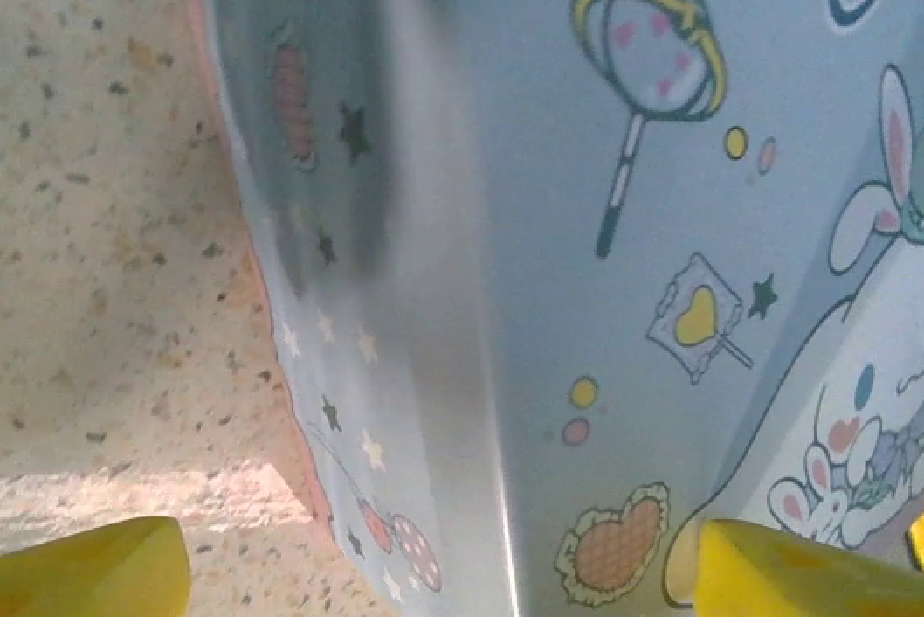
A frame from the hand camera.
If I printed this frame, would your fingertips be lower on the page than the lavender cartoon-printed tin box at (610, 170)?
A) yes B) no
A
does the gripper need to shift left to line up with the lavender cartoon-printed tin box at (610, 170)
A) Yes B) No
B
